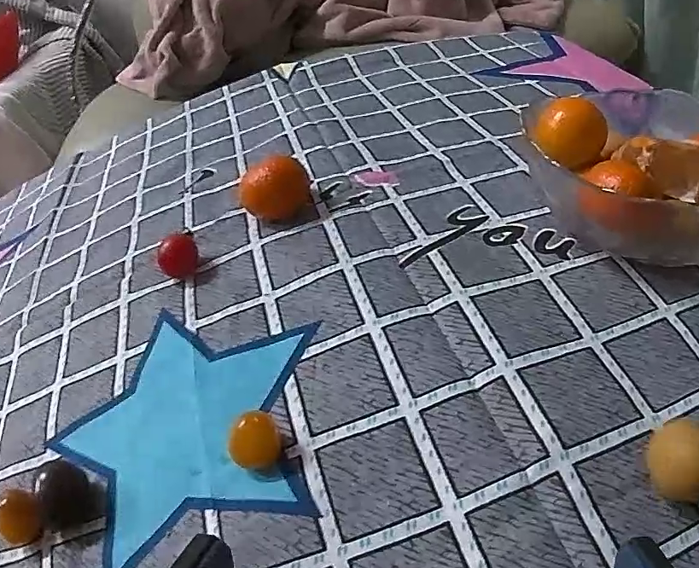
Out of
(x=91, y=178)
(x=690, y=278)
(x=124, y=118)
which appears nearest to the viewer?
(x=690, y=278)

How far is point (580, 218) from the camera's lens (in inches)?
8.15

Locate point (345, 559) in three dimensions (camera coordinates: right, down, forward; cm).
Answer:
(-0.3, 8.2, 14.3)

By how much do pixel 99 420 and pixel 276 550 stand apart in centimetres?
10.9

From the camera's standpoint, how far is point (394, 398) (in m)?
0.18

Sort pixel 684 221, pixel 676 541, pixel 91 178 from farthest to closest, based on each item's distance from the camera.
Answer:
pixel 91 178, pixel 684 221, pixel 676 541

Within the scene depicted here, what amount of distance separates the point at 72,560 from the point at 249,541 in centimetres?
7.7

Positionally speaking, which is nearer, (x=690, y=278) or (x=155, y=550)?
(x=155, y=550)

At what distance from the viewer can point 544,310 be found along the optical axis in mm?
204

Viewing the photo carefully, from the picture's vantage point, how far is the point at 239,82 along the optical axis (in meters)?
0.48

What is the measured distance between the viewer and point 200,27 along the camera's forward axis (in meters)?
0.73

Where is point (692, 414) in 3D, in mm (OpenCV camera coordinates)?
(121, 42, 153)

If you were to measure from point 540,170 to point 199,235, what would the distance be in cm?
18.7

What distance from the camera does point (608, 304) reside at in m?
0.20

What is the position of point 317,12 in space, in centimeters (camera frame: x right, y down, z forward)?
(-6.4, -44.6, 77.8)

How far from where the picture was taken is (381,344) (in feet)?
0.67

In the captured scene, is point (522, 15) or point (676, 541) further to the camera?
point (522, 15)

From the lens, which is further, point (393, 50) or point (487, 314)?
point (393, 50)

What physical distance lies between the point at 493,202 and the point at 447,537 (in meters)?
0.18

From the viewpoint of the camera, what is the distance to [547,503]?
142 mm

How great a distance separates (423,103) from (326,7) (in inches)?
19.93

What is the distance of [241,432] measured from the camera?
0.17m

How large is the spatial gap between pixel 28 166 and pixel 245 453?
0.80 m
